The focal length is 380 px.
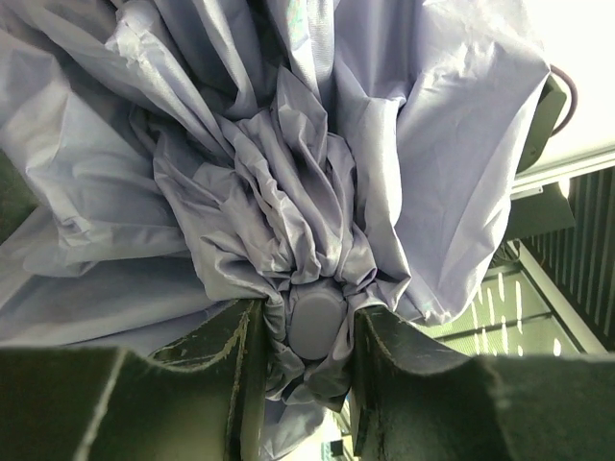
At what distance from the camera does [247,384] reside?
8.1 centimetres

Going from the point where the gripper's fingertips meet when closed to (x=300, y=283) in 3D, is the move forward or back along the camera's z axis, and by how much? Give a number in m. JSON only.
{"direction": "back", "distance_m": 0.027}

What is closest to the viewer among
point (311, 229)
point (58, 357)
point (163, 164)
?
point (58, 357)

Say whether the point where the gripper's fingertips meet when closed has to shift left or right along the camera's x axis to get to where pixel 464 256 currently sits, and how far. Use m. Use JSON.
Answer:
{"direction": "right", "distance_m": 0.056}

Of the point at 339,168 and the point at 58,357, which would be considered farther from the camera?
the point at 339,168

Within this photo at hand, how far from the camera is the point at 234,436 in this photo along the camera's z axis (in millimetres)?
71

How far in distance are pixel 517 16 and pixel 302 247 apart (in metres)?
0.104

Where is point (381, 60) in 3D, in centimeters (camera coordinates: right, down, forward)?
(2.5, -6.4, 13.9)

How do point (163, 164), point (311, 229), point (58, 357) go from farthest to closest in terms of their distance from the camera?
point (163, 164) → point (311, 229) → point (58, 357)

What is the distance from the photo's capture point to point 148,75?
117 mm

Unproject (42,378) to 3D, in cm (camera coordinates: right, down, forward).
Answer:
(-2.4, 1.3, 3.2)

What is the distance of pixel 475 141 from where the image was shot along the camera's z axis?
0.447 feet

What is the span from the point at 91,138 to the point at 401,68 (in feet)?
0.382

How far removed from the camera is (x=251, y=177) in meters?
0.128

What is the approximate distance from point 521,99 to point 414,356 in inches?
4.14

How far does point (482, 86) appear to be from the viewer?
132mm

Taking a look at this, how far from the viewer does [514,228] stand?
100.7 cm

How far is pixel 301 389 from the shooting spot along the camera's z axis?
124 millimetres

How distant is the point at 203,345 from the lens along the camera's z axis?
0.078m

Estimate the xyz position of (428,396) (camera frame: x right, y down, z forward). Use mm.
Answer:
(15, 21, 48)

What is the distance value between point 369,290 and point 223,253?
5.0 centimetres

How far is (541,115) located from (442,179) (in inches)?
16.96

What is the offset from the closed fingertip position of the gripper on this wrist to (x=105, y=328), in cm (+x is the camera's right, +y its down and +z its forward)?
(-8.4, 2.1, 0.5)

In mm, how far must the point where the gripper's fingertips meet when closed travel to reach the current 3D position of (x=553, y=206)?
1052

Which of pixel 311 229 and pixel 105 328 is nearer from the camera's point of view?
pixel 311 229

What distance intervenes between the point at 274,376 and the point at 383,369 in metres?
0.073

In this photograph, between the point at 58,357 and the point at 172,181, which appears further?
the point at 172,181
